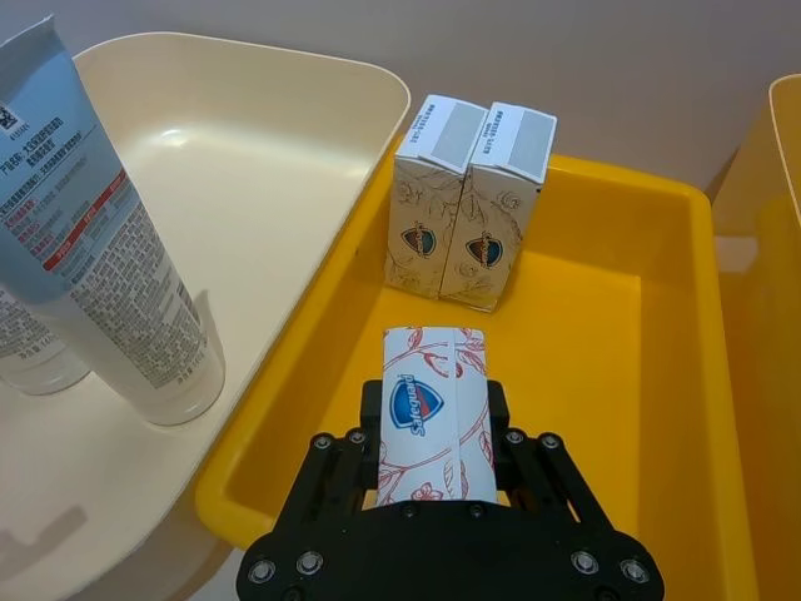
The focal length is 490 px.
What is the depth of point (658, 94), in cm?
29.9
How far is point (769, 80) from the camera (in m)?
0.276
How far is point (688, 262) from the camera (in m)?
0.247
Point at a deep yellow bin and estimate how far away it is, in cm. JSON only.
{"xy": [607, 351], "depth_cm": 28.5}
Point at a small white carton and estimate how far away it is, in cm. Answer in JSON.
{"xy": [432, 157], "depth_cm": 23.1}
